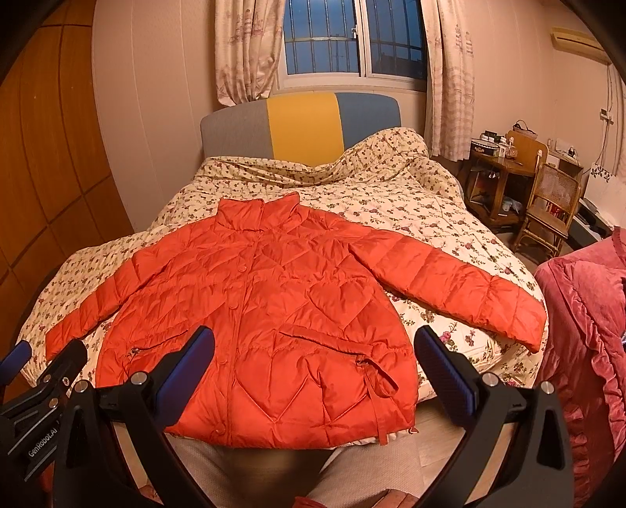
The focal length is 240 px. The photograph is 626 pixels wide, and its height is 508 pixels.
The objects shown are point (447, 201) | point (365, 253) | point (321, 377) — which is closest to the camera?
point (321, 377)

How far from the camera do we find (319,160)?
128.3 cm

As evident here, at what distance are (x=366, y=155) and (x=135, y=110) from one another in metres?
1.726

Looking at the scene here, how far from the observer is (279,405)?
24.2cm

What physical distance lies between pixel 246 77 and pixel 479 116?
1.876 meters

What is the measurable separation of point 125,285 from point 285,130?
1.157 m

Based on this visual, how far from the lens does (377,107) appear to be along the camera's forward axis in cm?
121.5

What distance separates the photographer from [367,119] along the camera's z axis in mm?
1231

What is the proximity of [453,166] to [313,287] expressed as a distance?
1.922 m

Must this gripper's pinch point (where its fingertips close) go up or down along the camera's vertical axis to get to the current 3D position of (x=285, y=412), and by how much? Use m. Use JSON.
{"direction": "down", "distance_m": 0.139}

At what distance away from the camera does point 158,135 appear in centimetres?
132.3

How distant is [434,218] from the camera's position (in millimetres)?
661

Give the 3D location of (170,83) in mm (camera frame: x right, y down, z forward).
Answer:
(-996, -1243, 1091)

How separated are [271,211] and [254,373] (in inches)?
17.06

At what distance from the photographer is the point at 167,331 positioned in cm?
31.9

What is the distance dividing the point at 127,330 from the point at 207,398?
0.212 metres

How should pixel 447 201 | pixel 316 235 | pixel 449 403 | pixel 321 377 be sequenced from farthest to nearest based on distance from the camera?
pixel 447 201, pixel 316 235, pixel 321 377, pixel 449 403

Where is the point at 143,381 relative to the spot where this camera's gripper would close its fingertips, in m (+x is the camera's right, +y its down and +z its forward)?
(-0.063, 0.007, -0.066)

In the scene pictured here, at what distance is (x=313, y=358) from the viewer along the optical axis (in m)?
0.282

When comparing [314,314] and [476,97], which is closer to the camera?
[314,314]

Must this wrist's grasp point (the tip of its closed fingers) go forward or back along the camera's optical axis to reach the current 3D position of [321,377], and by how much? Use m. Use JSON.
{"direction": "forward", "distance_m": 0.134}

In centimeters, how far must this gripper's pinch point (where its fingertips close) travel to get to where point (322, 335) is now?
20.0

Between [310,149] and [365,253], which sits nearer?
[365,253]

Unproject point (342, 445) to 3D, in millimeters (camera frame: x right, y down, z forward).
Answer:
(35, 227, 230)

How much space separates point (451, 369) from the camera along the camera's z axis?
0.078 meters

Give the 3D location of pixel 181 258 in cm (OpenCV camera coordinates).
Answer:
(-28.7, -0.7, 46.6)

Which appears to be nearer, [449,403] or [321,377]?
[449,403]
